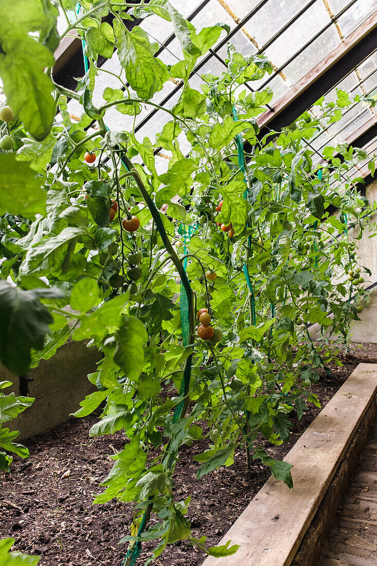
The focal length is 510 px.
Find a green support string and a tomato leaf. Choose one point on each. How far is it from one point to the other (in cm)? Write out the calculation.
Green support string: pixel (246, 193), depth ~ 208.0 cm
Tomato leaf: pixel (140, 61), depth ~ 104.2 cm
Difference in the image plane ~ 35.0 cm
Depth difference = 208.0 - 104.2 = 103.8 cm
Straight-line distance = sqrt(difference in the image plane**2 + depth difference**2) = sqrt(35.0**2 + 103.8**2) = 109.5 cm
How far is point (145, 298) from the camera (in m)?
1.383
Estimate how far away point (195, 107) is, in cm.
140.5
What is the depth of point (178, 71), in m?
1.290
